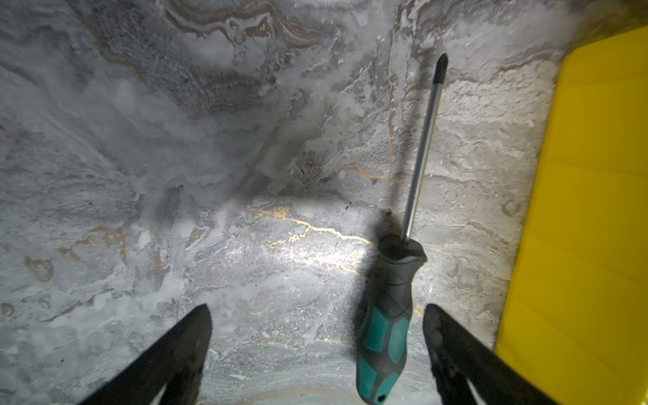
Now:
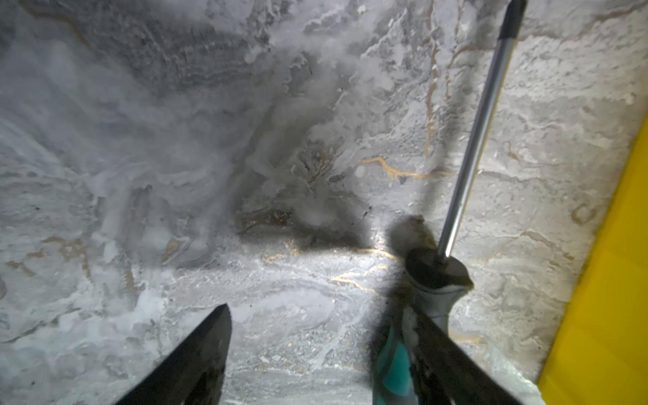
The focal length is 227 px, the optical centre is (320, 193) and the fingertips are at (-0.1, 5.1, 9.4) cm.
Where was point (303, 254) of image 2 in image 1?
[299, 241]
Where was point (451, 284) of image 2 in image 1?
[409, 256]
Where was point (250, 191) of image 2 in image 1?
[259, 190]
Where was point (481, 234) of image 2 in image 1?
[435, 224]
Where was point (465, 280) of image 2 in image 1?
[420, 253]
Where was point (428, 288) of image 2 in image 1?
[393, 260]
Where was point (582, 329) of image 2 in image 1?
[522, 302]
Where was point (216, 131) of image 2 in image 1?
[235, 144]
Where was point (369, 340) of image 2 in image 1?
[353, 315]
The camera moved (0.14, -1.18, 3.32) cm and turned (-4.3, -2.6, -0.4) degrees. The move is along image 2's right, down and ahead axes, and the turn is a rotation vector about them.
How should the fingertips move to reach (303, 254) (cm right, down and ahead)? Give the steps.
In image 1: (299, 241)
Lens distortion: small
With the camera's turn undone = (299, 241) rotated by (4.3, 2.6, 0.4) degrees = (309, 223)
Parallax in y = 223 - 254 = -31 px
Pixels from centre = 223 - 193 = 30 px
Depth = (focal length × move down - pixels from centre × move ahead) / parallax = (227 × (-1.18) - 30 × 3.32) / (-31) = (-267.86 - 99.6) / (-31) = -367.46 / (-31) = 11.9 cm
Right of the camera ≈ -0.9 cm
Down from the camera ≈ 3.0 cm
From the fingertips = (right, down, depth) - fingertips = (-0.9, 3.0, 11.9) - (-0.1, 5.1, 9.4) = (-0.8, -2.1, 2.5) cm
Between the fingers? no
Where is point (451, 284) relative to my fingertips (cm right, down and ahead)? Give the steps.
In image 1: (409, 256)
Lens distortion: small
With the camera's turn undone = (409, 256) rotated by (4.3, 2.6, 0.4) degrees = (419, 240)
Parallax in y = 240 - 284 = -44 px
Pixels from centre = 240 - 193 = 47 px
Depth = (focal length × move down - pixels from centre × move ahead) / parallax = (227 × (-1.18) - 47 × 3.32) / (-44) = (-267.86 - 156.04) / (-44) = -423.9 / (-44) = 9.6 cm
Right of the camera ≈ 5.6 cm
Down from the camera ≈ 3.6 cm
From the fingertips = (right, down, depth) - fingertips = (5.6, 3.6, 9.6) - (-0.1, 5.1, 9.4) = (5.7, -1.5, 0.2) cm
Between the fingers? no
